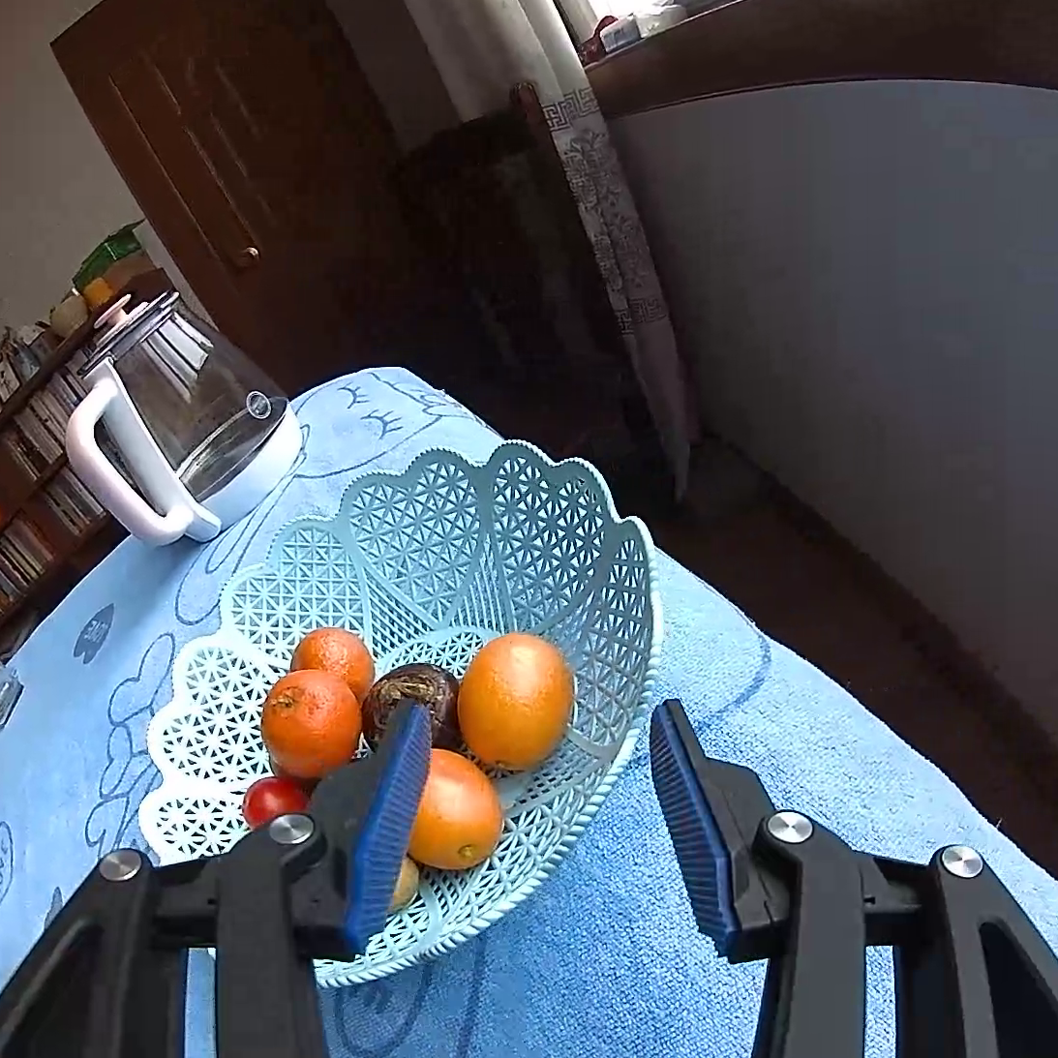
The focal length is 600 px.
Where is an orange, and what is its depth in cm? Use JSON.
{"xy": [517, 690], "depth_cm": 17.8}
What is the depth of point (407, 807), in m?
0.10
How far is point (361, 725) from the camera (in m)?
0.20
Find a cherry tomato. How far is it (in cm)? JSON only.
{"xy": [269, 800], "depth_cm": 18.9}
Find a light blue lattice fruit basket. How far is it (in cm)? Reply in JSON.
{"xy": [436, 559], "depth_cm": 26.5}
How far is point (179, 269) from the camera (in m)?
1.43
